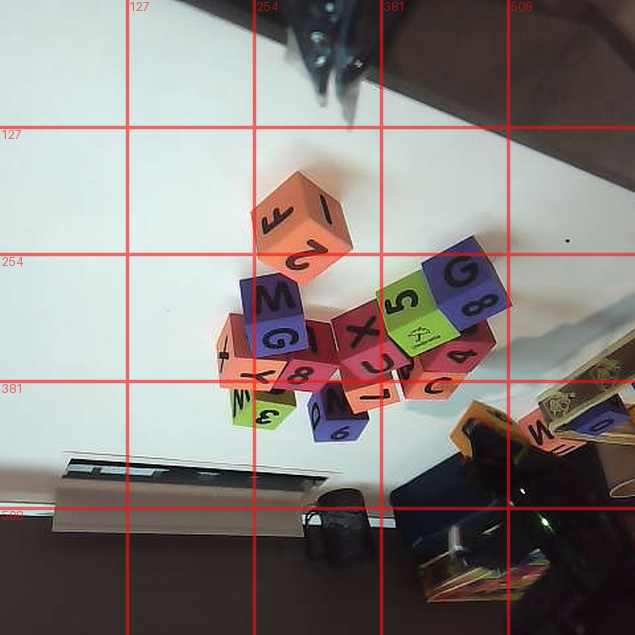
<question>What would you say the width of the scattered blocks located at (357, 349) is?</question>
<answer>Roughly 1.9 inches</answer>
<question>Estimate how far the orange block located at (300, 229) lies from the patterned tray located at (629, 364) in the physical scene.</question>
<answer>Roughly 18.7 inches</answer>
